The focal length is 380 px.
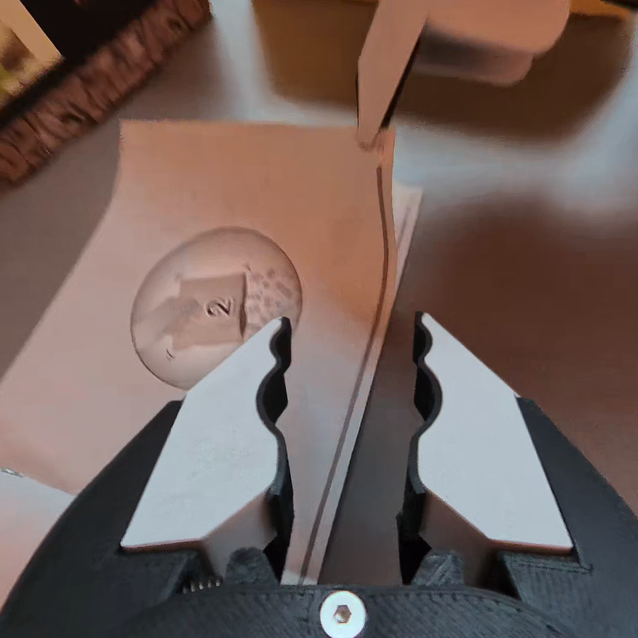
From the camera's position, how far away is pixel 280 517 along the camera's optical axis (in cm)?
7.3

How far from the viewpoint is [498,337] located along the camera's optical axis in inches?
6.56

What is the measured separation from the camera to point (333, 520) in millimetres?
146

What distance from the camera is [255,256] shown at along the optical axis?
8.29 inches

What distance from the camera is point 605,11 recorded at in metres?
0.239

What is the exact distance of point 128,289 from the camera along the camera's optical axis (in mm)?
216

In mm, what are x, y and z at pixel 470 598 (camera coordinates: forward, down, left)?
(47, 38, -21)

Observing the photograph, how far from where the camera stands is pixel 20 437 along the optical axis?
188 millimetres

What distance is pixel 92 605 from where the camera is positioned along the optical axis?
0.180 ft

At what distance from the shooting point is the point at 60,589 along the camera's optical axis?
0.057 metres

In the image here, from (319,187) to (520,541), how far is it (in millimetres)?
203

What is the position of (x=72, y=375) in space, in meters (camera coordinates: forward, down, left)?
(0.198, 0.029, 0.120)

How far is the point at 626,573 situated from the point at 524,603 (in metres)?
0.018

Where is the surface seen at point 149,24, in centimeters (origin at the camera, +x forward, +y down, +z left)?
(27.9, -19.0, 10.7)

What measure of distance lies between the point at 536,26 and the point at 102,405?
231 mm
